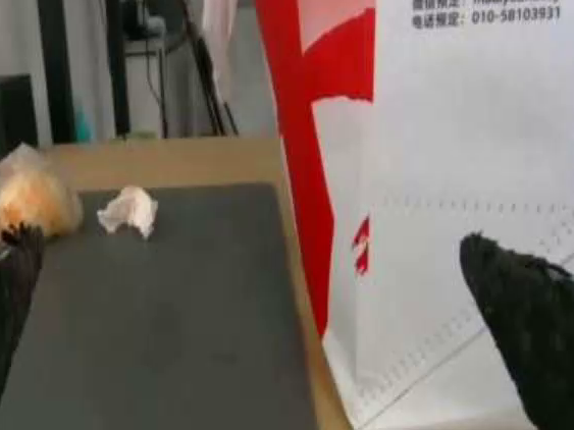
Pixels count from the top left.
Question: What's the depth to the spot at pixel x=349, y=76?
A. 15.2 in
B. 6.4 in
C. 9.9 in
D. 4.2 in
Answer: C

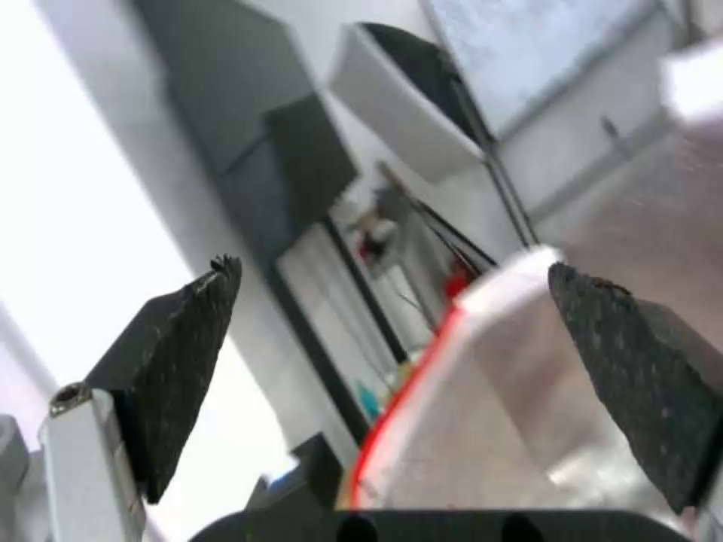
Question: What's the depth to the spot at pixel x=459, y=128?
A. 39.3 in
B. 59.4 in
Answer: B

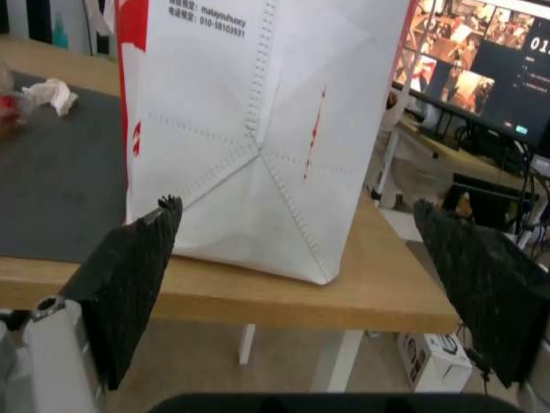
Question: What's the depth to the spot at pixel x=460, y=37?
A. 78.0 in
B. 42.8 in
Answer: B

